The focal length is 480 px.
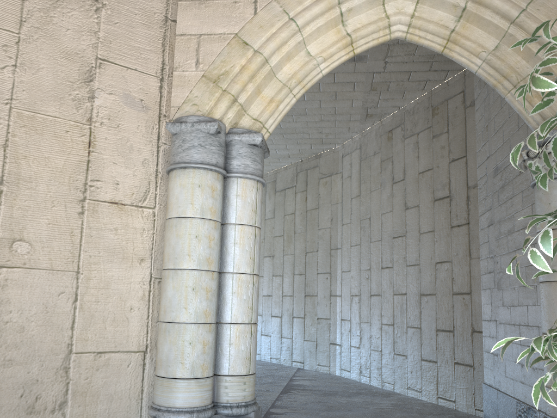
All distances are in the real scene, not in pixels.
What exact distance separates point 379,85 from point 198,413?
4.26 m

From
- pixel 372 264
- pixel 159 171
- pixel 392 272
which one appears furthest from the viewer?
pixel 372 264

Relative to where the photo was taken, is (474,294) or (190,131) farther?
(474,294)

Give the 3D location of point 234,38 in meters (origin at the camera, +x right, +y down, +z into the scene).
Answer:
(-0.21, -0.93, 2.33)

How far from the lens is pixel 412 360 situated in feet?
17.2

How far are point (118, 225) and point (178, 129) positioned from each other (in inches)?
20.6

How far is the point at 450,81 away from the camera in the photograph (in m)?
5.06

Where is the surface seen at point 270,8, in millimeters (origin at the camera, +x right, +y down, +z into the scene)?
(-38, -1080, 2334)

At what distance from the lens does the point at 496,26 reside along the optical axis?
2279 millimetres

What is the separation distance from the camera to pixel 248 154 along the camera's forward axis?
2.35m

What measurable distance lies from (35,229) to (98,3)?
113cm

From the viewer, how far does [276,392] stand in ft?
17.1

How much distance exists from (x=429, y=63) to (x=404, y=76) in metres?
0.33

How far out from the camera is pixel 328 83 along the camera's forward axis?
5256mm

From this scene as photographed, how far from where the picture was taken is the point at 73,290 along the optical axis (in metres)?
2.10

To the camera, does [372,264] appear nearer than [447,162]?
No

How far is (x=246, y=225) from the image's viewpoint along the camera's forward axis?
2300mm

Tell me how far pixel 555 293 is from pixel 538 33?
1.16 metres

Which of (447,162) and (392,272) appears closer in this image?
(447,162)

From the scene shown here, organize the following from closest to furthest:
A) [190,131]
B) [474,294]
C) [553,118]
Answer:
[553,118] < [190,131] < [474,294]

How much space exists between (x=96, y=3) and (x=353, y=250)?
4.91 meters

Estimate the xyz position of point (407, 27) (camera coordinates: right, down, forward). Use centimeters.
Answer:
(65, -103, 244)

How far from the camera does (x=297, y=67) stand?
8.01ft
